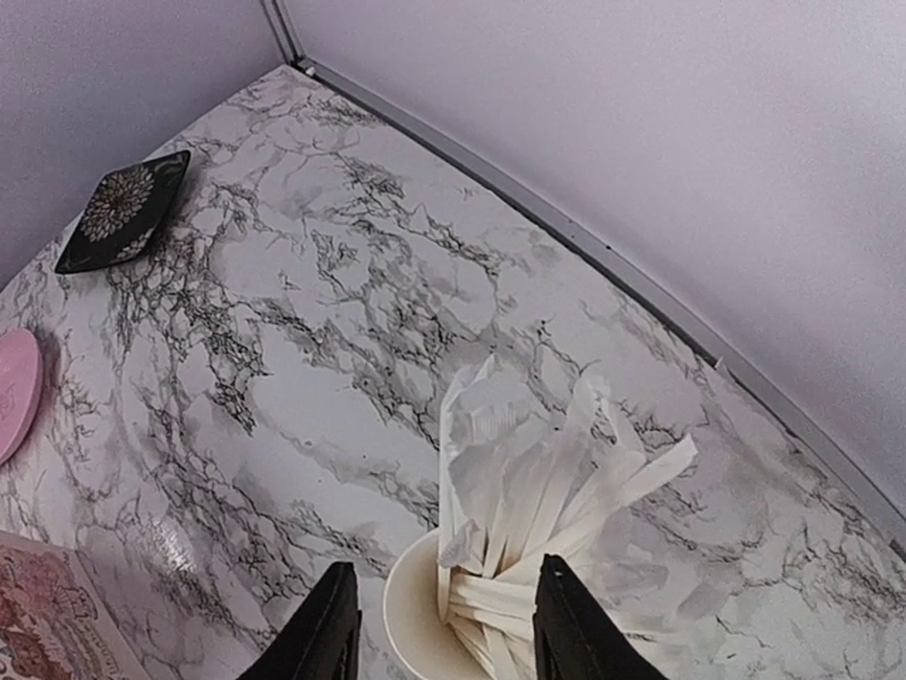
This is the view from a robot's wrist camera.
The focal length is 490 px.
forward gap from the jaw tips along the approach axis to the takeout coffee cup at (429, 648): 6.3 centimetres
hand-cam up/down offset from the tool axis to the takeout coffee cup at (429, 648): down: 14.9 centimetres
